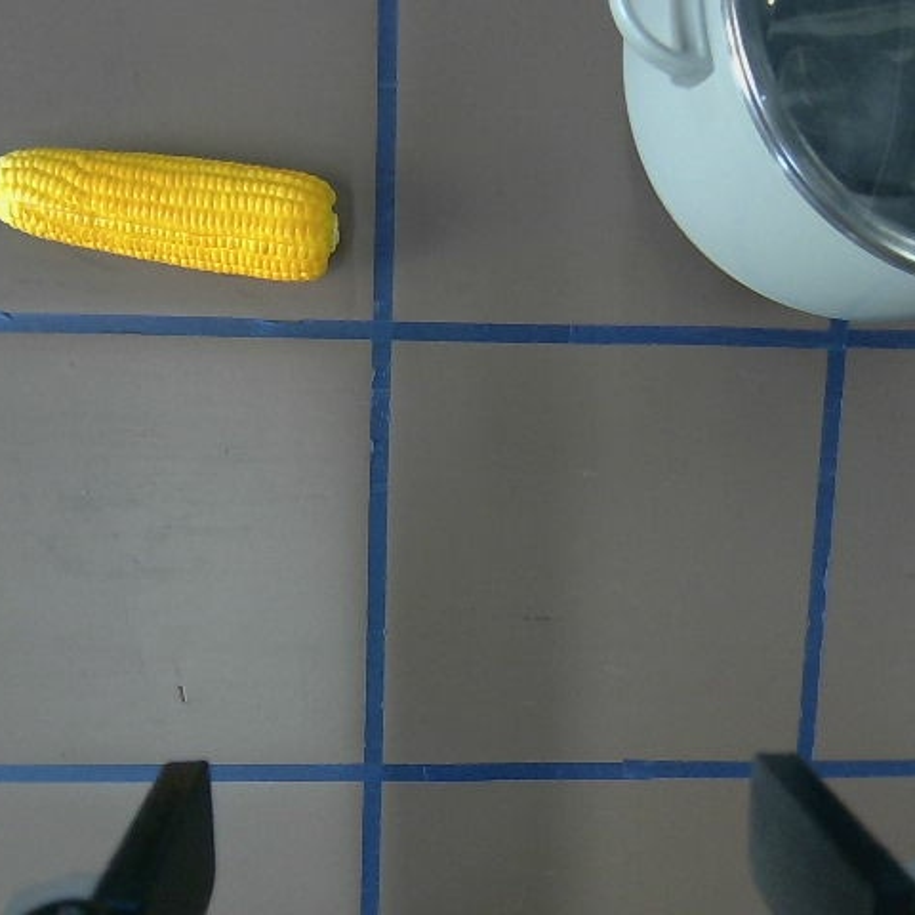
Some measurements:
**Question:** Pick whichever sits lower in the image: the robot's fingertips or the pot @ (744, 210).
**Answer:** The robot's fingertips

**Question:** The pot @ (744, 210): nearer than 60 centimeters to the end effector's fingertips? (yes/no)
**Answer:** Yes

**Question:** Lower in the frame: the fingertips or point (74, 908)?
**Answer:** Point (74, 908)

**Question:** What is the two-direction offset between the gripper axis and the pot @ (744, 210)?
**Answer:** Right: 12.7 centimeters, then up: 13.8 centimeters

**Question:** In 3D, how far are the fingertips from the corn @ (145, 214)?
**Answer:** Around 31.8 centimeters

